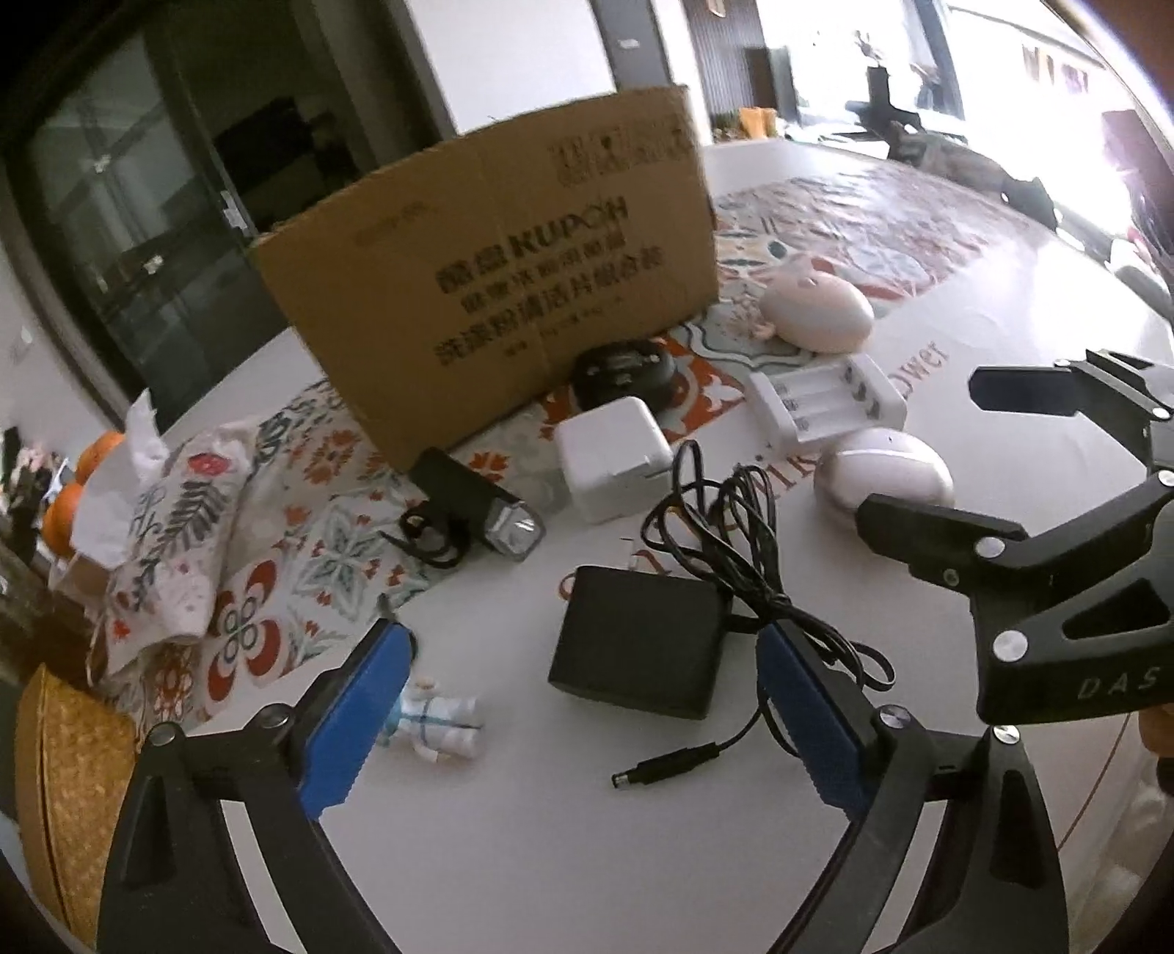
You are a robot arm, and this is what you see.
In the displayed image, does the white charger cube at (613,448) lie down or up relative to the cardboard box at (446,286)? down
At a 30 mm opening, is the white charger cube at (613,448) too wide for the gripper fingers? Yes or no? yes
